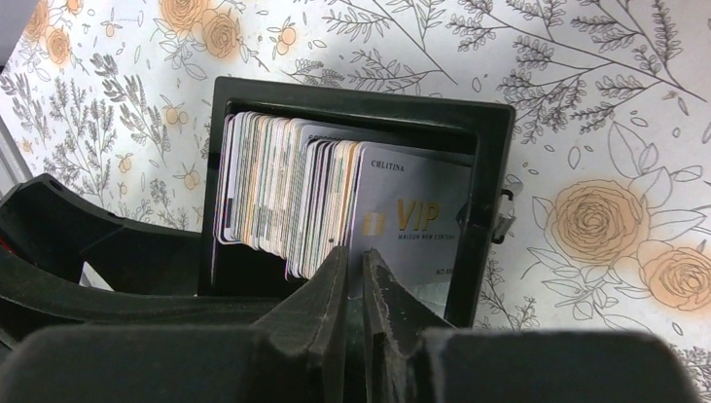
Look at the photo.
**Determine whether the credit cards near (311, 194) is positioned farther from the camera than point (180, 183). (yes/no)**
no

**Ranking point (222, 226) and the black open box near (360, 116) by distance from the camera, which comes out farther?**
point (222, 226)

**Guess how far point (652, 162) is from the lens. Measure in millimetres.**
around 176mm

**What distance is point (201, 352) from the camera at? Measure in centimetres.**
around 3.2cm

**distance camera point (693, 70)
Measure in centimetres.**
around 16.7cm

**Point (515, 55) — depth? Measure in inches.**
around 7.7in

